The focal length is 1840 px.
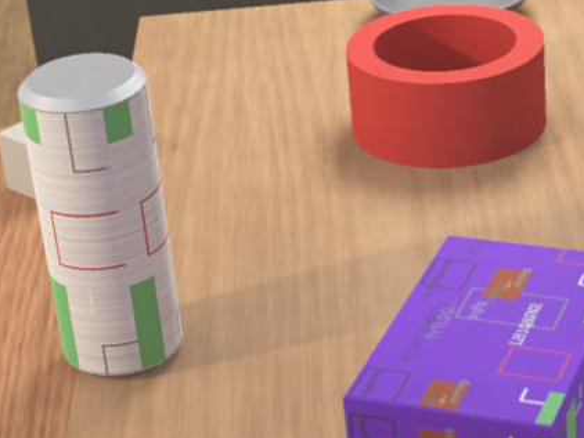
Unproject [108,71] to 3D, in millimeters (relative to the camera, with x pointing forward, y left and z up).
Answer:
(758, 75, 61)

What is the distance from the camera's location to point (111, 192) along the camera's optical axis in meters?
0.754

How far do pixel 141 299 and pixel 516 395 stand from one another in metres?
0.321

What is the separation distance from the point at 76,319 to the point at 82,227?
4.8 cm

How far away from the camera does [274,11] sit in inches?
45.56

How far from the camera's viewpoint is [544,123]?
3.198 feet

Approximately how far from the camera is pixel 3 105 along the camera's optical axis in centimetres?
283.7

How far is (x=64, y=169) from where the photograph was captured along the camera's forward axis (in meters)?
0.749

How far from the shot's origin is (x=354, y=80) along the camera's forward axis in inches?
37.78

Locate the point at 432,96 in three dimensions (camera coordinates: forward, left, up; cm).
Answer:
(92.8, -7.1, 6.2)

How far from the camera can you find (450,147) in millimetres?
941

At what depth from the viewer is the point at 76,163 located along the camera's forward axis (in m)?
0.746
